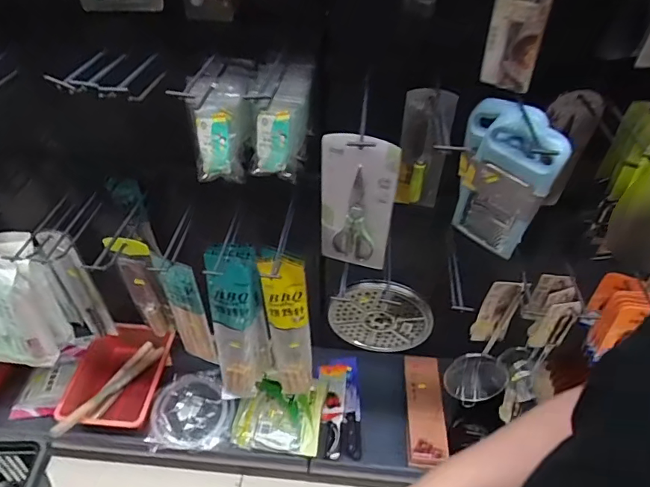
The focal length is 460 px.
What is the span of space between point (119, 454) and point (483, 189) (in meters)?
1.340

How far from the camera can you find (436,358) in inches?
59.45

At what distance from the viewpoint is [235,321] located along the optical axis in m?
1.028

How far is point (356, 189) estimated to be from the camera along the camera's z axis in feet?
2.501

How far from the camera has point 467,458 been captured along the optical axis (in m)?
0.509

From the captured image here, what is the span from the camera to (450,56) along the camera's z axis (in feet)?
3.375

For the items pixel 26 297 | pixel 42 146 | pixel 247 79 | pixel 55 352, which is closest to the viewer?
pixel 247 79

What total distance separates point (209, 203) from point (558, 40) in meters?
0.896

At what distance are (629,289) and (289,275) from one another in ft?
2.338

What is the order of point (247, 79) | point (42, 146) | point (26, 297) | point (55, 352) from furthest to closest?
point (42, 146)
point (55, 352)
point (26, 297)
point (247, 79)

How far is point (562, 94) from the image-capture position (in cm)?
82.2

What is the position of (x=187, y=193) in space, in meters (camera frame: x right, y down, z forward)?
(-0.352, -0.129, 1.184)

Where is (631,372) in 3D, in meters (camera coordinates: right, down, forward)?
(0.562, 0.236, 0.846)

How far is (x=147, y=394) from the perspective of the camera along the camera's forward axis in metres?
1.478

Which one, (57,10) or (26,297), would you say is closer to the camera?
(57,10)

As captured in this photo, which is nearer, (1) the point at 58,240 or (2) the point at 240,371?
(1) the point at 58,240

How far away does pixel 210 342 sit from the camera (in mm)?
1104

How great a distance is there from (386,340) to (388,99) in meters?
0.526

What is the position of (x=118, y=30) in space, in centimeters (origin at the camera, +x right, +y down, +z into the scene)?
(-38.4, -39.6, 85.9)

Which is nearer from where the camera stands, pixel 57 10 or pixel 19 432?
pixel 57 10

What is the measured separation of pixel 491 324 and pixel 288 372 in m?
0.510

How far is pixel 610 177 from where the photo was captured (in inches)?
36.03

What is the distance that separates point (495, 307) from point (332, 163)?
0.535 meters
